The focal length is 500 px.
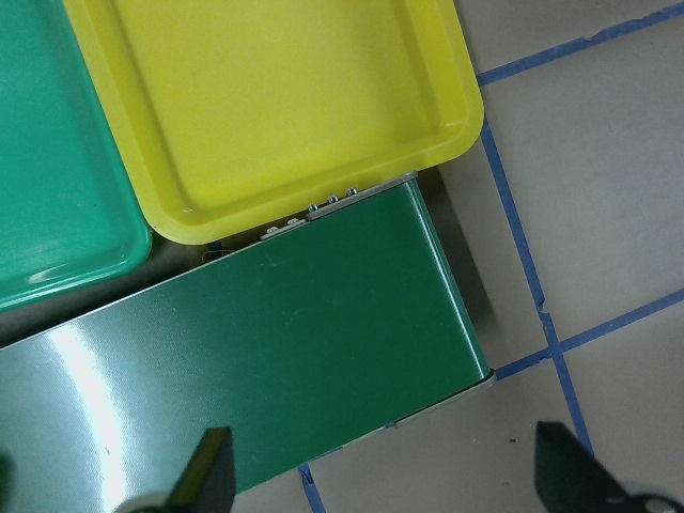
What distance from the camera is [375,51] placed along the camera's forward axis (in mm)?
391

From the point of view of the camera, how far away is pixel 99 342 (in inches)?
12.40

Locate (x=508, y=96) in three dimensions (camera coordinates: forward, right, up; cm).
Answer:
(41.0, 13.5, 13.2)

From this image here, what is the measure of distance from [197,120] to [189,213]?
7.1 cm

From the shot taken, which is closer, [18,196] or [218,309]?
[218,309]

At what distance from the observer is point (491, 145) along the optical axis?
0.41 metres

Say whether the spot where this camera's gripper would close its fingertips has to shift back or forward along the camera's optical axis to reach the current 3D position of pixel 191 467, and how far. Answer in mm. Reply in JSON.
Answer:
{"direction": "back", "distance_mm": 39}

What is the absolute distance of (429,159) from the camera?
37.6 cm

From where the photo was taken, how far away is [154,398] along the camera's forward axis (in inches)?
12.65

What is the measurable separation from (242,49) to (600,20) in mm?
298

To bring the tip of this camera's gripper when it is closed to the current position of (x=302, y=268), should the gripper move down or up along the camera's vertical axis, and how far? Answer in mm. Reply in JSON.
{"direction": "up", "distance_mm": 50}

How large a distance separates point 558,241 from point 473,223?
3.06 inches

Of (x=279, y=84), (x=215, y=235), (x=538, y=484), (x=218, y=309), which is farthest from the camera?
(x=279, y=84)

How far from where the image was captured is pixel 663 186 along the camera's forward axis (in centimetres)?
43.6

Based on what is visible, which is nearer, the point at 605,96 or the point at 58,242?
the point at 58,242

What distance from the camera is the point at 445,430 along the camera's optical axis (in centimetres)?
42.4

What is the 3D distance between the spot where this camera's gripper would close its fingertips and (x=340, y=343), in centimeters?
17.6

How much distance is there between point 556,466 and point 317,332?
21.6 centimetres

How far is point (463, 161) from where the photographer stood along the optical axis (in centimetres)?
40.9

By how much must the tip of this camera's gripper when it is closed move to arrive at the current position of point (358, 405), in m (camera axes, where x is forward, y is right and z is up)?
(0.179, -0.002, -0.044)

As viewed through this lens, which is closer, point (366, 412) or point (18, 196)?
point (366, 412)

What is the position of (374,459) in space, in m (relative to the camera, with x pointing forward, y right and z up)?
(0.417, 0.025, -0.170)

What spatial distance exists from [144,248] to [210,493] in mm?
266

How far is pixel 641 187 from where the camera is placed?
1.422 feet

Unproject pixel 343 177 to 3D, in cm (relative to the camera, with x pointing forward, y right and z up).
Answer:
(36.9, -0.1, 5.8)

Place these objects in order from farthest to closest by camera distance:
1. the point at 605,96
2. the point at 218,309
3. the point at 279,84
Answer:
the point at 605,96
the point at 279,84
the point at 218,309

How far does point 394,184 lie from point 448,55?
0.12 meters
